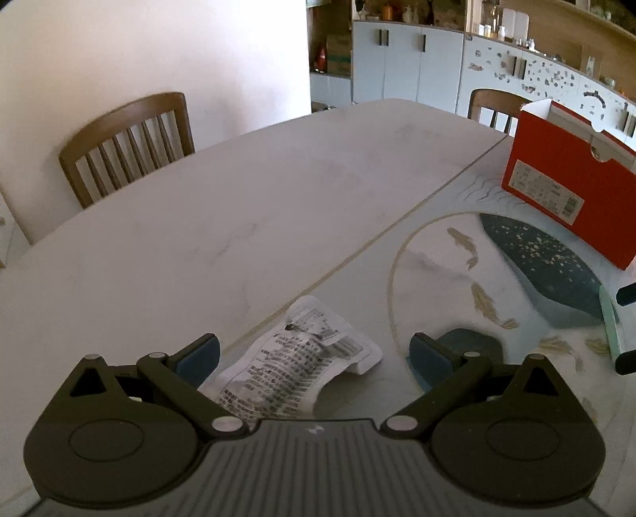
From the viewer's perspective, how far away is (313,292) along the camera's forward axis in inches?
8.28

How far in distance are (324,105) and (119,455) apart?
313.0cm

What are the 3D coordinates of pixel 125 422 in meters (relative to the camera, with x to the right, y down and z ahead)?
(-0.045, 0.037, 0.052)

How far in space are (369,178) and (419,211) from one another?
0.248 feet

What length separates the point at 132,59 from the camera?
2.019 ft

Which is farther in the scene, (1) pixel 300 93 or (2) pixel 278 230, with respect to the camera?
(1) pixel 300 93

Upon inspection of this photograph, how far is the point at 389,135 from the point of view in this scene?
413 mm

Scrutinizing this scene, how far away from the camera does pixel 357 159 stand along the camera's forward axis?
0.35 m

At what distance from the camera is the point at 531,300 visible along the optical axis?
19.5 centimetres

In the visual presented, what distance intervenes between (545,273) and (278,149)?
0.35 metres

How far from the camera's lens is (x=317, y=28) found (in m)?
2.23

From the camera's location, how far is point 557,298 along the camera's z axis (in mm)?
195

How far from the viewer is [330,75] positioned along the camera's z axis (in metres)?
2.41

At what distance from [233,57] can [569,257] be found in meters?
1.13

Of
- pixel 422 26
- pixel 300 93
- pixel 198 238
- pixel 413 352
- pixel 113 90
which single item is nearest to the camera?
pixel 413 352

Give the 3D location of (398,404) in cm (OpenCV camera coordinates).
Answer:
(4.6, 7.9, 15.1)

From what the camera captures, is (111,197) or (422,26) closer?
(111,197)

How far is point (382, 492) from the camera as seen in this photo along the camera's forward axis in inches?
1.60

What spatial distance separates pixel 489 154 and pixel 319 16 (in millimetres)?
2835

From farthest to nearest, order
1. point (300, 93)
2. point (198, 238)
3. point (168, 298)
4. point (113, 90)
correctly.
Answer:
point (300, 93) → point (113, 90) → point (198, 238) → point (168, 298)

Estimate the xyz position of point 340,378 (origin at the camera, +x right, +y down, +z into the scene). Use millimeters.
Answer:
(14, 66, 164)

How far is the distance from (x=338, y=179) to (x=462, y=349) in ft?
0.72

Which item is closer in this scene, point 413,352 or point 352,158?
point 413,352
